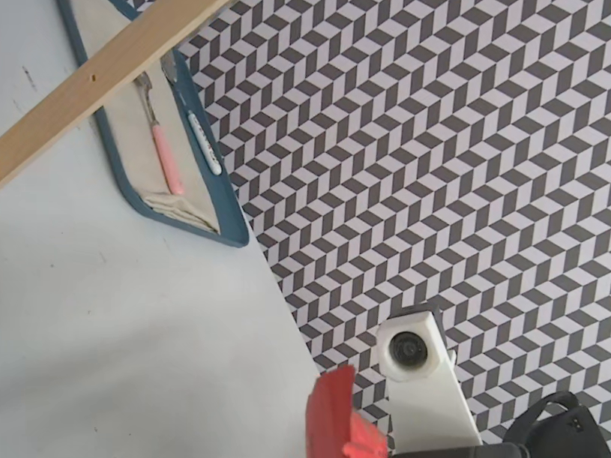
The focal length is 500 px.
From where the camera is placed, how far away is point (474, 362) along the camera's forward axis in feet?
2.360

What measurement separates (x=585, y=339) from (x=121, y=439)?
617mm

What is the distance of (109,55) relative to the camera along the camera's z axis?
302 millimetres

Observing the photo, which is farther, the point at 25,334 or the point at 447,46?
the point at 447,46

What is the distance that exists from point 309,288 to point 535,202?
339mm

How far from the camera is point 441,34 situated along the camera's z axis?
0.727 meters

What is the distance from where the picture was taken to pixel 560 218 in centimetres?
68.8

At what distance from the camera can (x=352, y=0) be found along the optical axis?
760 millimetres

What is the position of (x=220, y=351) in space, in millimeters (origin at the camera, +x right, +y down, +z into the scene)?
(-87, 122, 509)

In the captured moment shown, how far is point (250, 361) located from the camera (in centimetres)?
55.6

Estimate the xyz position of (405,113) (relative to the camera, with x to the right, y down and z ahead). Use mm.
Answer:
(145, -148, 743)

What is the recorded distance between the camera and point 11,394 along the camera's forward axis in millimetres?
286

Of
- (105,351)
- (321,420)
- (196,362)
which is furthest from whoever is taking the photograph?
(196,362)

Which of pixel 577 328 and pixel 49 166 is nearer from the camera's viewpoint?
pixel 49 166

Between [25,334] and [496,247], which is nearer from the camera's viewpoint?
[25,334]

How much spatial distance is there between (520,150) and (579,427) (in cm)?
46.6

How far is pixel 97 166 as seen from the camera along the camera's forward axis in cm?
47.4

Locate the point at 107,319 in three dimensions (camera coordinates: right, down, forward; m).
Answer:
(-0.153, 0.069, 0.386)

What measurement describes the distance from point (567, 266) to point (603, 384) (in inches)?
6.32

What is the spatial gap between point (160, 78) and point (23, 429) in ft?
1.530

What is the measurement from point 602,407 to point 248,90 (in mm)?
667

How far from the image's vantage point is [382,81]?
0.751 meters

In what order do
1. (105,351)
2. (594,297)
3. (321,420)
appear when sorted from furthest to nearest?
(594,297)
(105,351)
(321,420)
